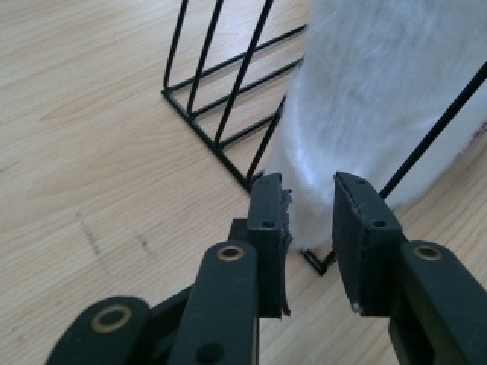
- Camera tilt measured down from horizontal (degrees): 58
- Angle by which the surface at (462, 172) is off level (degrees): 0
